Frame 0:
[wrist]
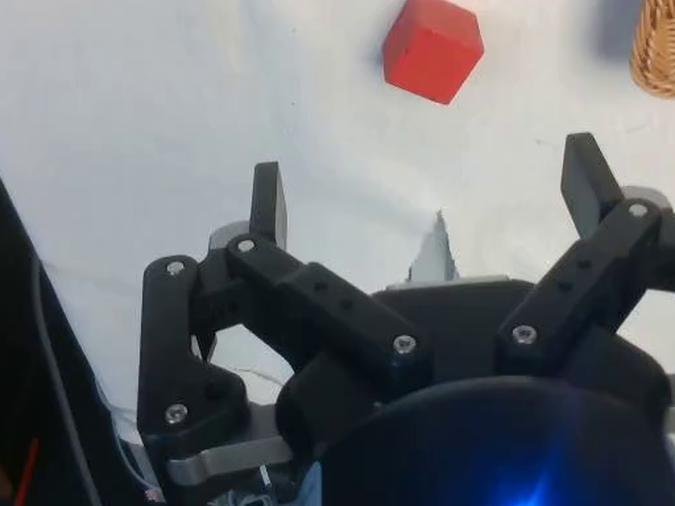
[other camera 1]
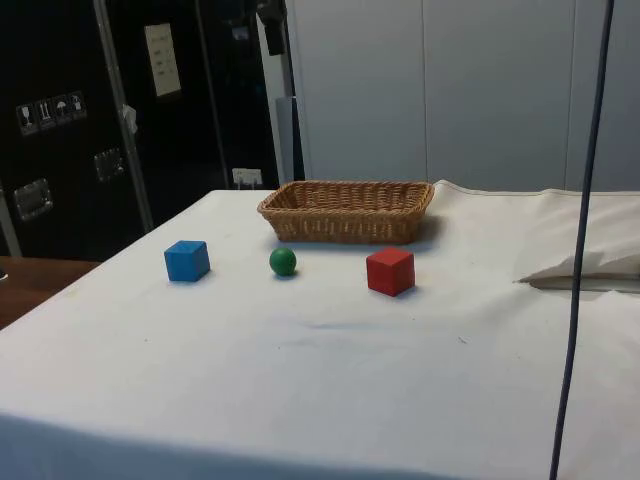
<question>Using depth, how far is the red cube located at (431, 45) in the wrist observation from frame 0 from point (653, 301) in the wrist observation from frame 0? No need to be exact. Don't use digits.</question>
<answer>forty centimetres</answer>
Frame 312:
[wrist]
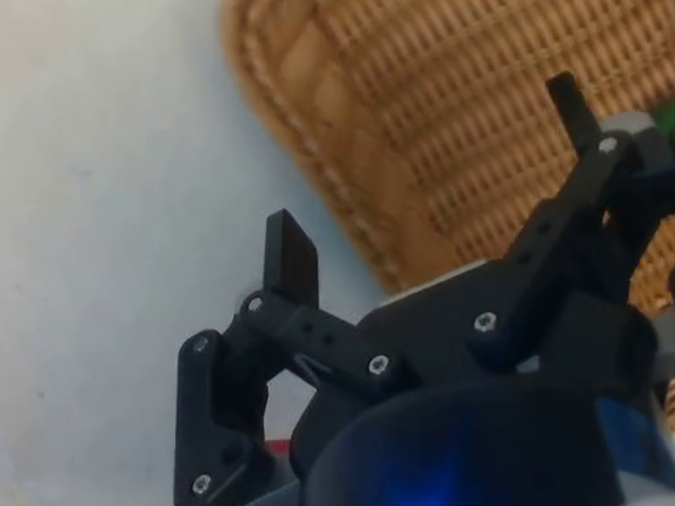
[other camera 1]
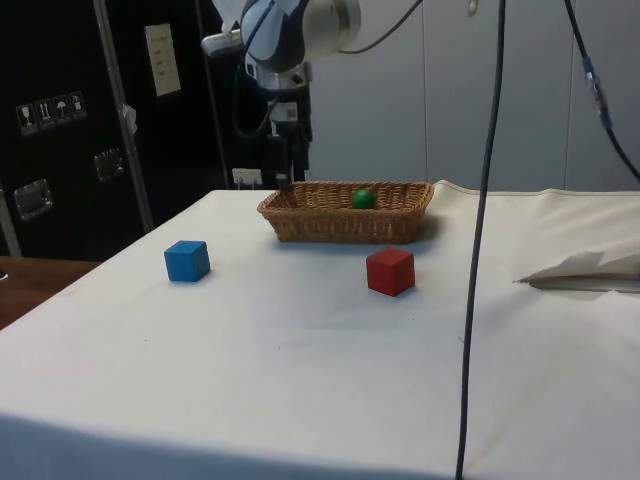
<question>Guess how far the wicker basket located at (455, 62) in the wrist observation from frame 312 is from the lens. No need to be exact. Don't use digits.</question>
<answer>thirty-three centimetres</answer>
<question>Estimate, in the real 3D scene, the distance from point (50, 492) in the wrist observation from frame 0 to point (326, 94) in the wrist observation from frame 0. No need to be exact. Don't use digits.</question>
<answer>ninety-five centimetres</answer>
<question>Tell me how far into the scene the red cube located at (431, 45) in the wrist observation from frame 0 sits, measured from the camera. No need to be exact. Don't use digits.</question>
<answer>fifty-four centimetres</answer>
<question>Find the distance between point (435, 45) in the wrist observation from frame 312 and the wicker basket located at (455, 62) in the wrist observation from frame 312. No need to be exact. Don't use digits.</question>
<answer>one centimetre</answer>
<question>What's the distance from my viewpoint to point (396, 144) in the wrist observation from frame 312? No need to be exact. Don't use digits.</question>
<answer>thirty-five centimetres</answer>
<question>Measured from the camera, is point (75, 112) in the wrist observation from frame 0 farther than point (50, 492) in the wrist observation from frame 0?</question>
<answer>nope</answer>
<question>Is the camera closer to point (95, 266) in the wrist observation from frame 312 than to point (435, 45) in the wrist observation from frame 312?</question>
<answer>nope</answer>
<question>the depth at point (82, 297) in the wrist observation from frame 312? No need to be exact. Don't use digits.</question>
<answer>thirty-nine centimetres</answer>
